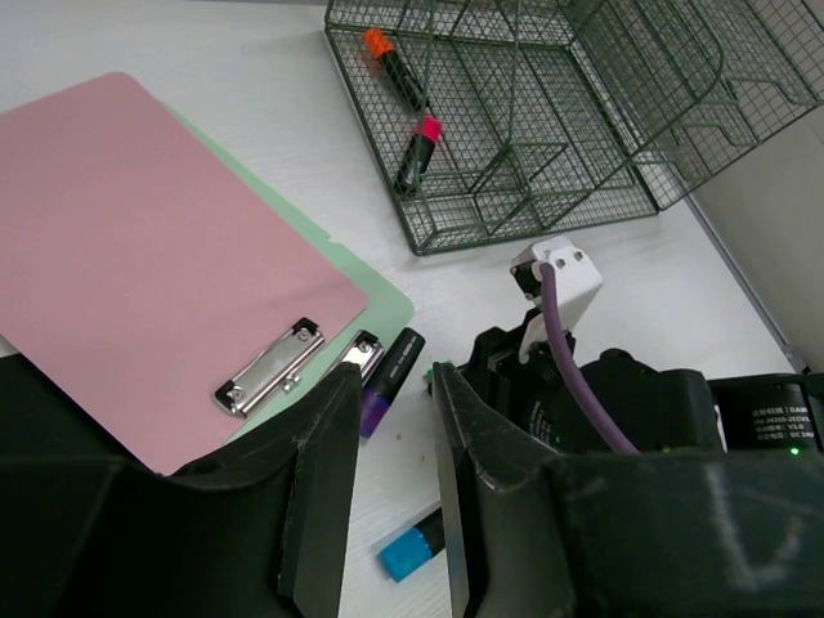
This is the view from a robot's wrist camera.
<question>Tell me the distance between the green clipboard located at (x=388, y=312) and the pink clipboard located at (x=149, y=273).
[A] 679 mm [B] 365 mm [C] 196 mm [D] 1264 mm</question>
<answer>[C] 196 mm</answer>
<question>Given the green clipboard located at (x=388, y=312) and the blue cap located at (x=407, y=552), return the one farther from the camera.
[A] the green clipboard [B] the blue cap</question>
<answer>[A] the green clipboard</answer>
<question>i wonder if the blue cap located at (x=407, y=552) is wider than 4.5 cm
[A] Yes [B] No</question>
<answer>[B] No</answer>
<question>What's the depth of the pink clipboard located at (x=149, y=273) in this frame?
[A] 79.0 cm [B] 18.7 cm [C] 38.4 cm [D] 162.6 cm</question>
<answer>[C] 38.4 cm</answer>
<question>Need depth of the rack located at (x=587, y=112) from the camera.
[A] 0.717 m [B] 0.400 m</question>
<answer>[A] 0.717 m</answer>
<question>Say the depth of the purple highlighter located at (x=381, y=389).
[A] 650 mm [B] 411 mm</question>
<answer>[B] 411 mm</answer>
